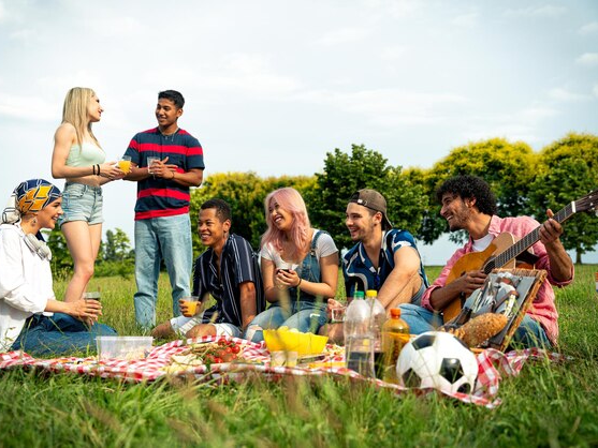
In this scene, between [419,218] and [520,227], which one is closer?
[520,227]

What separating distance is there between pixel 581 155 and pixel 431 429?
37.1m

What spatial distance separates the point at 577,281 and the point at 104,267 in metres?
15.1

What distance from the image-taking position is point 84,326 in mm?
5390

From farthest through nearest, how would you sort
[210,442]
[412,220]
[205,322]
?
[412,220] > [205,322] > [210,442]

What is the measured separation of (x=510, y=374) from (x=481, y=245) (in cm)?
165

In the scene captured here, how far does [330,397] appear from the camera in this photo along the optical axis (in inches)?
119

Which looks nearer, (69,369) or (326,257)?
(69,369)

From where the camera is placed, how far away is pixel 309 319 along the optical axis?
5655 mm

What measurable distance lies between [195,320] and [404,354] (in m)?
2.82

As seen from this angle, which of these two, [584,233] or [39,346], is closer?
[39,346]

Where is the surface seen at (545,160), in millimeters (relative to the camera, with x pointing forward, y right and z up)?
(37134, 14259, 3690)

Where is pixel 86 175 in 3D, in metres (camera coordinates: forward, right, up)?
(6.36, -2.13, 0.49)

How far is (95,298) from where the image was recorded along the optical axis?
17.0 feet

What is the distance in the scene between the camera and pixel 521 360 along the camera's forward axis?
3931 millimetres

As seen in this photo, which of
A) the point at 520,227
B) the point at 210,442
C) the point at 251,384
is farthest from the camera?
the point at 520,227

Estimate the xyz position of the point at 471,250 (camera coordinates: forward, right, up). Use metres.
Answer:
(5.33, 1.44, -0.22)

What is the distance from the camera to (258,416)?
2907mm

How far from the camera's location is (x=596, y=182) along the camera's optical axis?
3344 cm

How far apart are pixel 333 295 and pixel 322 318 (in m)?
0.24

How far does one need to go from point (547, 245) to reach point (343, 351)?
163cm

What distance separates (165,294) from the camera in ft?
37.5

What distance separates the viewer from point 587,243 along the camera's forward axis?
1233 inches
